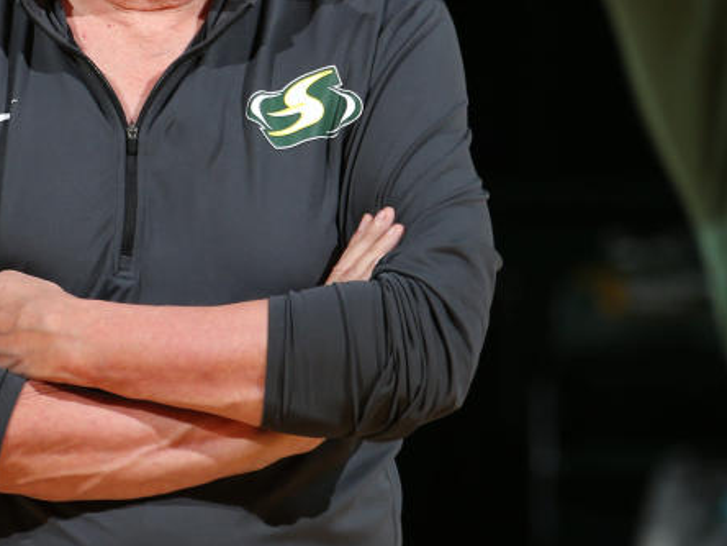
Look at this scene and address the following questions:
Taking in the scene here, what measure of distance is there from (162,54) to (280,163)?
0.26 meters

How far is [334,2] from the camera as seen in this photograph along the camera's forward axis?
5.74 metres

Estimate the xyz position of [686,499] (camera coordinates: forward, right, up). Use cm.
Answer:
(2161, 157, -110)

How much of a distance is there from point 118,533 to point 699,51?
1268 millimetres

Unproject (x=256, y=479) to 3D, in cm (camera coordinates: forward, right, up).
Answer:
(525, -13, -24)

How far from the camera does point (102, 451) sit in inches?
199

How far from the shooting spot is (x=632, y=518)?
2431 centimetres

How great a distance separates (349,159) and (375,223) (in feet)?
0.45

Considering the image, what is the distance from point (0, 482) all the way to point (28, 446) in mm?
67

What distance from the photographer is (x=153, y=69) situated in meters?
5.51

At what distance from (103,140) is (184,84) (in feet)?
0.54

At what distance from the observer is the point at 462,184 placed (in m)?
5.57

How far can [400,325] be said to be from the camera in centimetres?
515

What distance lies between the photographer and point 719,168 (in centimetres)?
419

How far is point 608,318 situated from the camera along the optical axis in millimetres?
23456

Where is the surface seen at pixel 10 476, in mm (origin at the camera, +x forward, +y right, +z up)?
(5044, -403, -232)

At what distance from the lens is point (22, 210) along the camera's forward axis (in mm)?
5286
